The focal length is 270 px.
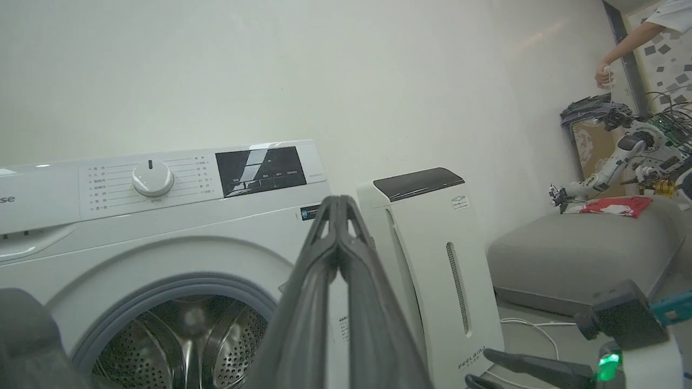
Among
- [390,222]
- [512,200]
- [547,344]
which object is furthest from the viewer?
[512,200]

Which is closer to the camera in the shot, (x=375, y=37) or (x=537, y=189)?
(x=375, y=37)

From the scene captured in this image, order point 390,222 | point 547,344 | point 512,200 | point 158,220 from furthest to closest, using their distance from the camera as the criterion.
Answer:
1. point 512,200
2. point 547,344
3. point 390,222
4. point 158,220

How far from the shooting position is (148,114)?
0.757 m

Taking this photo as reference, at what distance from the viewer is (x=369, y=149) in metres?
1.161

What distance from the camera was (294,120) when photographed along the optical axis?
1004 millimetres

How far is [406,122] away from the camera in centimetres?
126.6

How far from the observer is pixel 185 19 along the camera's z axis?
834 mm

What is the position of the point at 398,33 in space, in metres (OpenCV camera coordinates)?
(0.274, -0.765, 1.279)

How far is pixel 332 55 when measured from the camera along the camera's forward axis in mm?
1102

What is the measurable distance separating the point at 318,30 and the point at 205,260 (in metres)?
1.022

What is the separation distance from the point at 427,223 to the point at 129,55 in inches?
40.61

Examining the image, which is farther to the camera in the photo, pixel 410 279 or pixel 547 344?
pixel 547 344

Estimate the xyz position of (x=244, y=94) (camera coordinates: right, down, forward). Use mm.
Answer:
(-346, -330, 923)

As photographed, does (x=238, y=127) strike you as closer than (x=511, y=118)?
Yes

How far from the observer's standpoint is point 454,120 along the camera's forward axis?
4.664ft

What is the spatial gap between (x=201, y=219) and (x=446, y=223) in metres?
0.728

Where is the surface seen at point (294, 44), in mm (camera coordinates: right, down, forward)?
(-191, -569, 1028)

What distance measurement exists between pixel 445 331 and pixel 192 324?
755 millimetres

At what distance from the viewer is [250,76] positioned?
939 mm

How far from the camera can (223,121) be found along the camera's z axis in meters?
0.881

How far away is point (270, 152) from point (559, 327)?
1.397m

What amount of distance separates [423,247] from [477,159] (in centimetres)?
92.1
